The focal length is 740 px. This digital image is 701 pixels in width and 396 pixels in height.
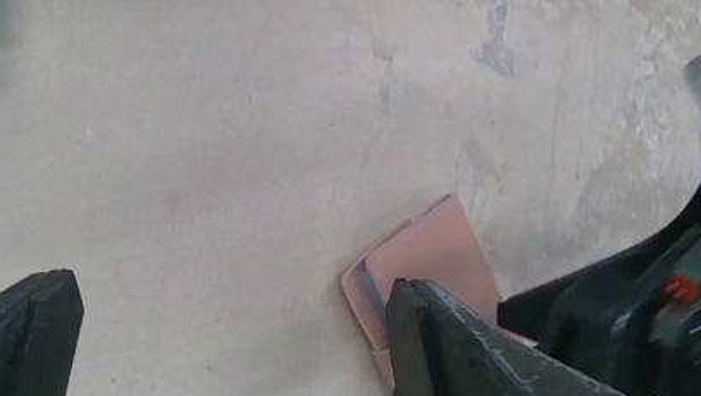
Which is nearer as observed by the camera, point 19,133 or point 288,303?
point 19,133

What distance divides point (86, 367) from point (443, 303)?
7.68 inches

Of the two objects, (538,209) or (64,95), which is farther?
(538,209)

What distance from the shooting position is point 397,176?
1.209 feet

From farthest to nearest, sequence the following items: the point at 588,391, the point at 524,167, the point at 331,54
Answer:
the point at 524,167
the point at 331,54
the point at 588,391

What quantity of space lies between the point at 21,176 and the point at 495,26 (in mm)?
267

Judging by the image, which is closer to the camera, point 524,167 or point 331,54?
point 331,54

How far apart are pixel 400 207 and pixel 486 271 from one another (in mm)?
63

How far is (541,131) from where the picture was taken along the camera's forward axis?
42.9cm

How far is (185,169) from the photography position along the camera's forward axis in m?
0.305

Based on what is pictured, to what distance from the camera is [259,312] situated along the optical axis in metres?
0.319

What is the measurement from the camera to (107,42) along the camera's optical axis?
0.291 meters

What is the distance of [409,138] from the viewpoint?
375 mm

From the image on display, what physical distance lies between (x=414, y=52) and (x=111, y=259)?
188mm

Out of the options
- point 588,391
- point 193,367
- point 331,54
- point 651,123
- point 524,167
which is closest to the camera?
point 588,391

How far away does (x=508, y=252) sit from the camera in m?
0.406

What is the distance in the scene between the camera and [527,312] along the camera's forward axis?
33.0cm

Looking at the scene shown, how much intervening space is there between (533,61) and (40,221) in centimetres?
28.7

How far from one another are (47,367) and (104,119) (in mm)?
181

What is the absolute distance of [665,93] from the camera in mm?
500

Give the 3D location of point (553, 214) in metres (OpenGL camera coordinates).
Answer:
(0.112, -0.009, -0.428)

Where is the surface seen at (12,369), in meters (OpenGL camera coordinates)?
(-0.051, -0.026, -0.107)

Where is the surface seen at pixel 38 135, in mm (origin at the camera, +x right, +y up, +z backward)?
(-120, 24, -272)
